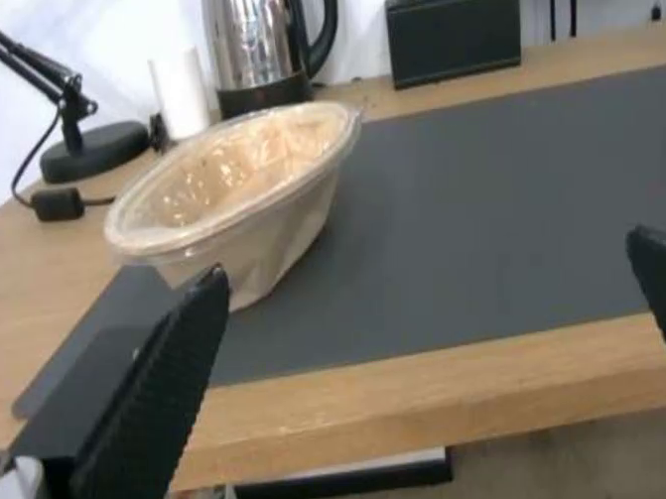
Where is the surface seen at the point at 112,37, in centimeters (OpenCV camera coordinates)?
(-38.5, -28.2, 87.9)

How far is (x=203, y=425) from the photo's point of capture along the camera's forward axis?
0.832 feet

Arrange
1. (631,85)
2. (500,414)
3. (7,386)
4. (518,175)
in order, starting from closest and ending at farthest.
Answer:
(500,414) → (7,386) → (518,175) → (631,85)

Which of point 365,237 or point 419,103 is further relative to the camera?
point 419,103

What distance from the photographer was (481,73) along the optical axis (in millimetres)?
714

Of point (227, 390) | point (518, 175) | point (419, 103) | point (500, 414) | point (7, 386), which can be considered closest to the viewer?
point (500, 414)

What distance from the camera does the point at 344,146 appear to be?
31.7cm

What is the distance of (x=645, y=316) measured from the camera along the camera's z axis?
233 millimetres

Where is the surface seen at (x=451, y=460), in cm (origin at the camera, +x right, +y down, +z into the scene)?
(28.6, 38.1, 115.6)

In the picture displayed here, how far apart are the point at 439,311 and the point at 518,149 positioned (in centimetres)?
22.4

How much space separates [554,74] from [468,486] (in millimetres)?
744

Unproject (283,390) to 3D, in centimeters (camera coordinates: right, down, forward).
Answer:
(-2.5, 5.5, 25.9)

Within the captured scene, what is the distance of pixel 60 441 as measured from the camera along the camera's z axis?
2.86 inches

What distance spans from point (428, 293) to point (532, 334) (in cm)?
6.9

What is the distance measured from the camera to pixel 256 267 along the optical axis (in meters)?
0.310

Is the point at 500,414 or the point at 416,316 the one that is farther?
the point at 416,316

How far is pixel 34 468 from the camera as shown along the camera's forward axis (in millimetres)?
68

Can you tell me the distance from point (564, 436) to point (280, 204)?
1.102 meters

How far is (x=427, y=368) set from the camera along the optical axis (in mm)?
245

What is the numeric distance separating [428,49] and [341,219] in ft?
1.281

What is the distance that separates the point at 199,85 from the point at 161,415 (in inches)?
26.59

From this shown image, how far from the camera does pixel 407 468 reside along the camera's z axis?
1.124 m

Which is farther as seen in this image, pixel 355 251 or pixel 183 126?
pixel 183 126
